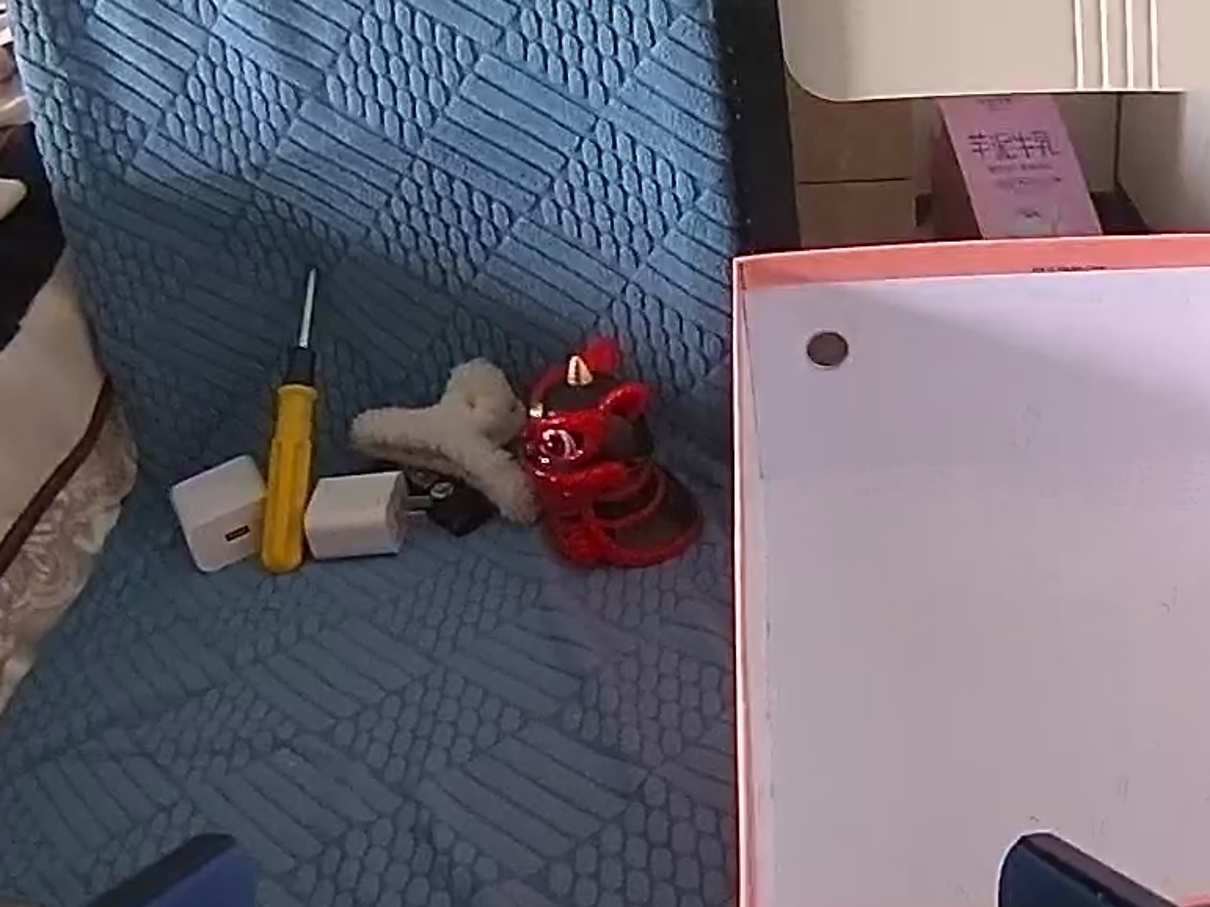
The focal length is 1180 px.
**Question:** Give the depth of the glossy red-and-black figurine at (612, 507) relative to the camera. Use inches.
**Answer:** Approx. 18.5 in

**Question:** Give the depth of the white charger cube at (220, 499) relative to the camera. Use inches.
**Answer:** Approx. 20.3 in

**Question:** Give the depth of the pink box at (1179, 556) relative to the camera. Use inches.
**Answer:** Approx. 17.1 in

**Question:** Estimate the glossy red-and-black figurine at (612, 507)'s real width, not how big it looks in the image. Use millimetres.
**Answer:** Approx. 48 mm

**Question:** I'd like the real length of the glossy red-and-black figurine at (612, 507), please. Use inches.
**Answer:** Approx. 3.4 in

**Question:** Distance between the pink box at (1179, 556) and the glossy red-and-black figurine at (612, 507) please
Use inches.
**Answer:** Approx. 9.0 in

